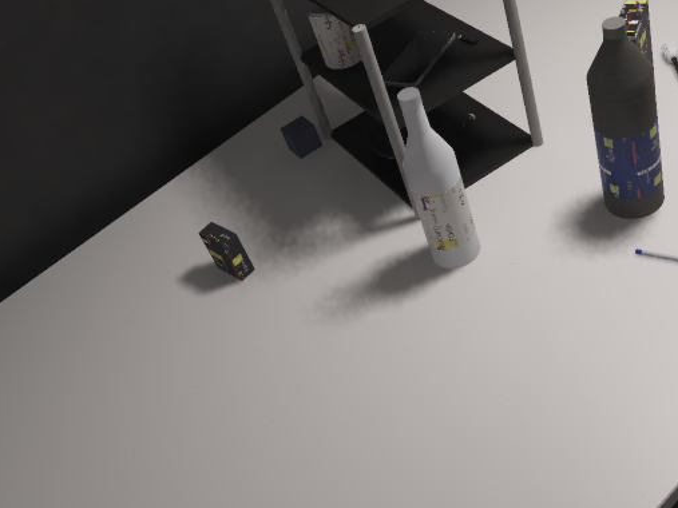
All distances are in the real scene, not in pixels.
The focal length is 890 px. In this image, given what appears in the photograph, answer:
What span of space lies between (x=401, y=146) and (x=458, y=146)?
0.226 m

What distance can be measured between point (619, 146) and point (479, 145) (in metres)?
0.345

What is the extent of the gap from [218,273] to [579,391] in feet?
2.152

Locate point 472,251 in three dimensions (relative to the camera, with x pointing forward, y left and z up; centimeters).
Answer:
(134.3, -20.3, 0.3)

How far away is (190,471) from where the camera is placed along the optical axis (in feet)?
4.052

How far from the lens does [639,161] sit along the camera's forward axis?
1236mm

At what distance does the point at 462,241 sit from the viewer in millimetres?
1319

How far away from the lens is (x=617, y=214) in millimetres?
1322

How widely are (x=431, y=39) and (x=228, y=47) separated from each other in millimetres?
504

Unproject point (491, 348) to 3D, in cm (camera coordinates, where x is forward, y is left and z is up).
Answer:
(122.3, -21.0, -13.0)

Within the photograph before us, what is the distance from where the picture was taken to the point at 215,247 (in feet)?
4.790

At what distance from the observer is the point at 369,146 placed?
1627 millimetres

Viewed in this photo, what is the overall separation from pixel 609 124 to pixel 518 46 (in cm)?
23.4

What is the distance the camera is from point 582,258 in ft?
4.224

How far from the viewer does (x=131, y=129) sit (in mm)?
1742

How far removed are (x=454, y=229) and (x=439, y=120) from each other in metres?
0.352

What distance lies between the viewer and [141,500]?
1.226 metres

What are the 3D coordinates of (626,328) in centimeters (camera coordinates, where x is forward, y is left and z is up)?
(117.7, -38.3, -9.9)
